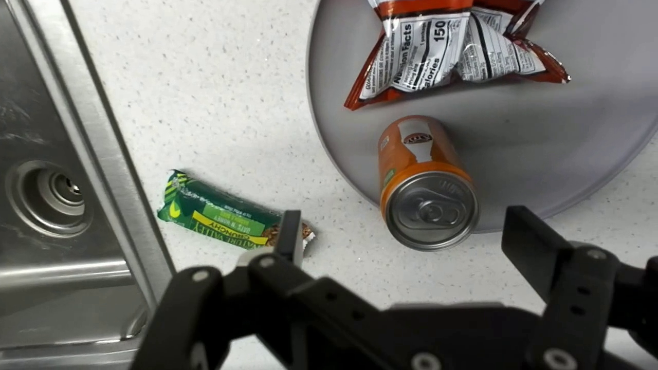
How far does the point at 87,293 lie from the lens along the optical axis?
0.404 meters

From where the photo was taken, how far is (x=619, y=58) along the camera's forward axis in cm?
26.8

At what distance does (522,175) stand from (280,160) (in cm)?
20.0

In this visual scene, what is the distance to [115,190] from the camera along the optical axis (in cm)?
34.2

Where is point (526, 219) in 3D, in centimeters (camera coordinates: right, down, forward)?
(7.4, 1.3, 14.3)

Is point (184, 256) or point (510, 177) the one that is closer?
point (510, 177)

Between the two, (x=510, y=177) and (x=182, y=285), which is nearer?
(x=182, y=285)

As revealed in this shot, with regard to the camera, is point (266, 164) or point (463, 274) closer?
point (266, 164)

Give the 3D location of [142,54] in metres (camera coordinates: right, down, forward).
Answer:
(-0.146, -0.101, 0.291)

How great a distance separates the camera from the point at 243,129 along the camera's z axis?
31.0 cm

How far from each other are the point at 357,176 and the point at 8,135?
1.001ft

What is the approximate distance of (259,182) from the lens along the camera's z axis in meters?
0.330

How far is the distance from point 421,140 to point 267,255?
157 millimetres

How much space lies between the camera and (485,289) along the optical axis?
364 mm

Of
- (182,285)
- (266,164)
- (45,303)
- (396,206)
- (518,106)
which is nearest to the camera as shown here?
(182,285)

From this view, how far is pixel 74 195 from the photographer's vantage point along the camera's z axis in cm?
35.3

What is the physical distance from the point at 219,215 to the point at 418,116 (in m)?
0.181

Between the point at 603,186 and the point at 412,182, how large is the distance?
7.47 inches

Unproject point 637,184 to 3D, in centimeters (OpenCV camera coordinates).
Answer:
(25.1, -0.1, 31.0)

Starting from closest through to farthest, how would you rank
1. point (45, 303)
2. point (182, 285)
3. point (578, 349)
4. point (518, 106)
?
point (578, 349) → point (182, 285) → point (518, 106) → point (45, 303)

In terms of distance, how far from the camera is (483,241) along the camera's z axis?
0.340 meters

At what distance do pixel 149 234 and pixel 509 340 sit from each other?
35.0 centimetres

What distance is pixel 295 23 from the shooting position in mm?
274
